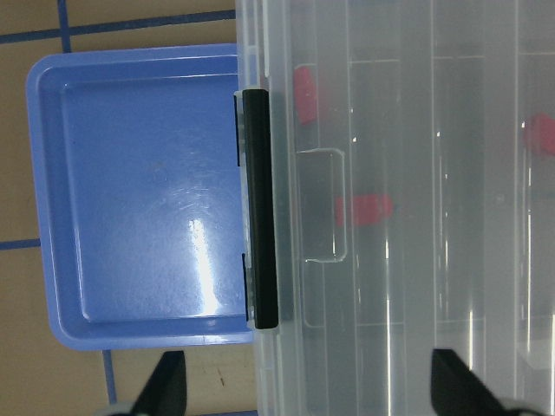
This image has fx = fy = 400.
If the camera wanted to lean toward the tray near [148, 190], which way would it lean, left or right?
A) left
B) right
A) left
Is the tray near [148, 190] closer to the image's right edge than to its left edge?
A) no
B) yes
A) no
